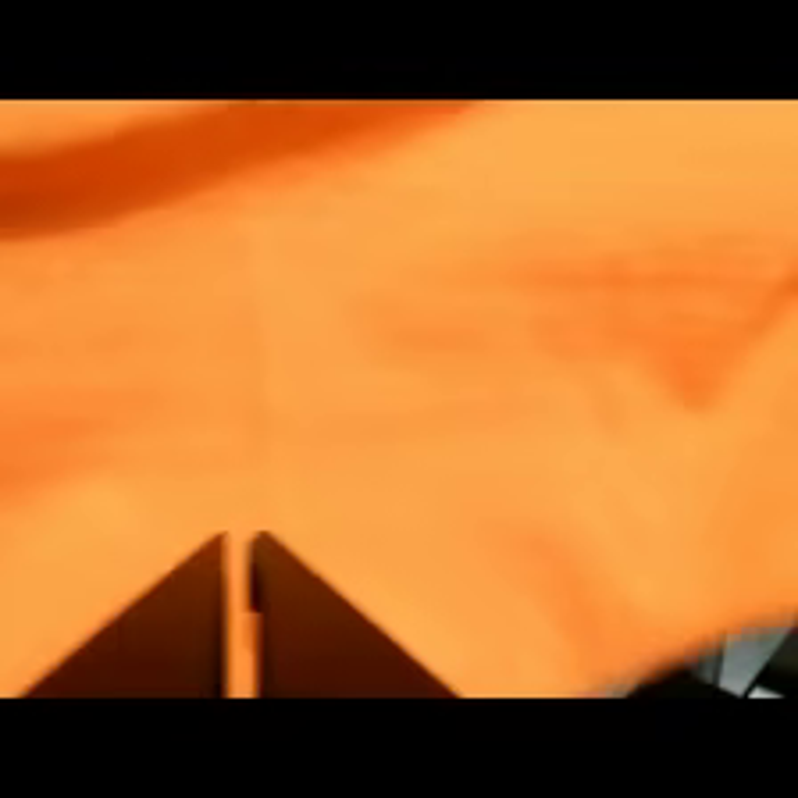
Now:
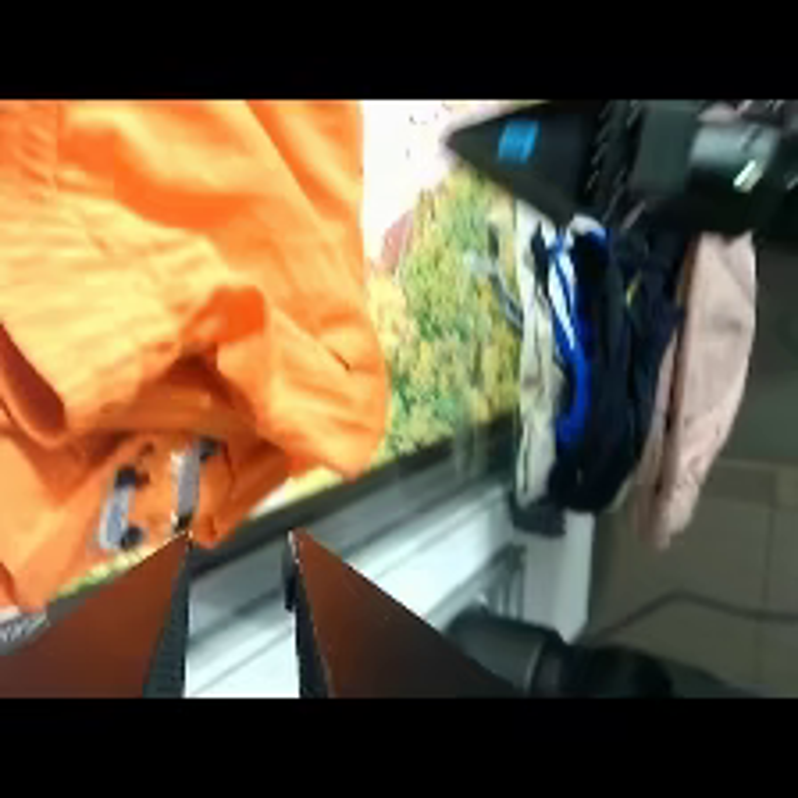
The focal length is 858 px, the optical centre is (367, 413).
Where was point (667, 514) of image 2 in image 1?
out of view
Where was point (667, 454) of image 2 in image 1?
out of view
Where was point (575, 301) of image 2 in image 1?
out of view
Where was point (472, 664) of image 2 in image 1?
on the gripper
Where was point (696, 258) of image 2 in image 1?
out of view
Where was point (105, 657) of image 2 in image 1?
on the gripper
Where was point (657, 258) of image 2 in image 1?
out of view
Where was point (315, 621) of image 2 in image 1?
on the gripper
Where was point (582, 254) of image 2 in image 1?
out of view
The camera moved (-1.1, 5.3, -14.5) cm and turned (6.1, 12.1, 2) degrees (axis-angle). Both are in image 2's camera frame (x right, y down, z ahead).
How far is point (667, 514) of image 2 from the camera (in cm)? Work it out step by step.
Same point in image 1: out of view, so can't triangulate
Estimated depth ~ 79.5 cm
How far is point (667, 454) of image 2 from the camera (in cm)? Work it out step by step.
Same point in image 1: out of view, so can't triangulate
Estimated depth ~ 77.9 cm
